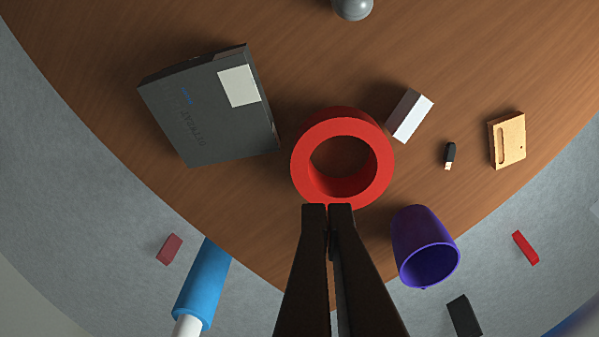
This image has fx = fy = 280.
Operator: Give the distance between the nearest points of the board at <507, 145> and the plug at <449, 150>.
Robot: 57mm
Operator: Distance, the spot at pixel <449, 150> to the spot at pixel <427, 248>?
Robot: 150mm
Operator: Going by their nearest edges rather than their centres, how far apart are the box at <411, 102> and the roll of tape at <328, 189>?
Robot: 6mm
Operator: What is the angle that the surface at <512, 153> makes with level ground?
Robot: 0 deg
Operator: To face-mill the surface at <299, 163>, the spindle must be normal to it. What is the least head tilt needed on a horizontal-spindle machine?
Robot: 90 deg
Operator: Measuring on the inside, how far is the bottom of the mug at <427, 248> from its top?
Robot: 83mm
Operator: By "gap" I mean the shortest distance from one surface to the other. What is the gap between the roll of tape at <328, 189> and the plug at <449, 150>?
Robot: 82mm
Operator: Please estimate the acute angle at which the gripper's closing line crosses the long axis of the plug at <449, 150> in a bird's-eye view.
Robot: 89 deg
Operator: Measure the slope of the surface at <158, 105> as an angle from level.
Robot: 21 deg
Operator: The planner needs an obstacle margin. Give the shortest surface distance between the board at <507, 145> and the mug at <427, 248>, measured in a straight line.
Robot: 109mm
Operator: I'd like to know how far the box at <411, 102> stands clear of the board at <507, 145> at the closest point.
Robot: 107mm
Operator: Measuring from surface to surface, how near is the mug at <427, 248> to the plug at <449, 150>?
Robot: 61mm
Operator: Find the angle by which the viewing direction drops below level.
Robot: 63 deg
